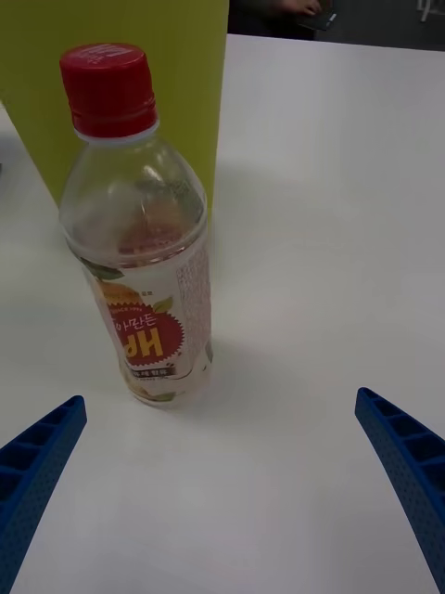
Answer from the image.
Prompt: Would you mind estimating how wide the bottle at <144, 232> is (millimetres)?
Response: Best guess: 63 mm.

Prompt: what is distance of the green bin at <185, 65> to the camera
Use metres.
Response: I'd say 0.246 m.

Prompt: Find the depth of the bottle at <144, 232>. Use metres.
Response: Its depth is about 0.148 m.

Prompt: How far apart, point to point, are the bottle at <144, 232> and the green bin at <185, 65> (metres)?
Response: The distance is about 0.165 m.

